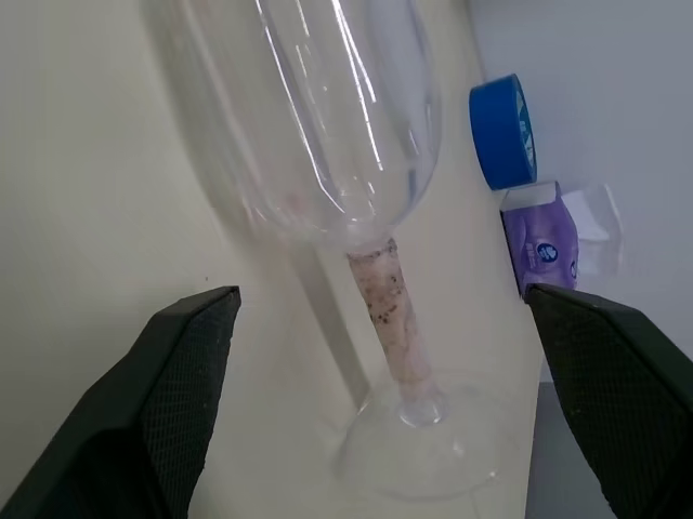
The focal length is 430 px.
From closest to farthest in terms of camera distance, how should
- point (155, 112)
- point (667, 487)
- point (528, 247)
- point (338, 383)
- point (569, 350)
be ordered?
point (667, 487) → point (569, 350) → point (155, 112) → point (338, 383) → point (528, 247)

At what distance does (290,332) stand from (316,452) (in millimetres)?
42

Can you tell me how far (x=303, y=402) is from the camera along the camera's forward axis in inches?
5.54

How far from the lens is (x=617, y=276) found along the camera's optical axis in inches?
22.17

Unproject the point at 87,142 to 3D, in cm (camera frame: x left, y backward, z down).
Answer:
(5.7, -9.4, -2.6)

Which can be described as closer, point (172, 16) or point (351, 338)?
point (172, 16)

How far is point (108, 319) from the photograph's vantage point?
0.090 m

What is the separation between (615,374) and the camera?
69 millimetres

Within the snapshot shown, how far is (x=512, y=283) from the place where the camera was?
510 mm

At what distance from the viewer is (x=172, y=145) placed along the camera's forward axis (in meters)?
0.113

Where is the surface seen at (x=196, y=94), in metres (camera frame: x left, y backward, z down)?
(0.042, -0.122, -0.048)

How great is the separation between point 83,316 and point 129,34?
0.073m

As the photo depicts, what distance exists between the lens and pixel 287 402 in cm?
13.3

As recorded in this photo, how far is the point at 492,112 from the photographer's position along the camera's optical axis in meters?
0.432

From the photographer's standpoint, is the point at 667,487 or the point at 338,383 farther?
the point at 338,383

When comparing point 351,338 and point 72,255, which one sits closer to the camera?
point 72,255

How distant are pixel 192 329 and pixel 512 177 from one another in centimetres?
44.6

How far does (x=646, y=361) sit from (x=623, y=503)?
2.5 cm

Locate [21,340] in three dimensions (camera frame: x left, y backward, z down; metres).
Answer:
(0.058, -0.076, 0.015)

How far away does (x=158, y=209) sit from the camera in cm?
10.6

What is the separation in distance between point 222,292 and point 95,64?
6.2cm

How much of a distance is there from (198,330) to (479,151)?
0.422 meters

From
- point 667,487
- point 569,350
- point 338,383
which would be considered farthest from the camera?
point 338,383
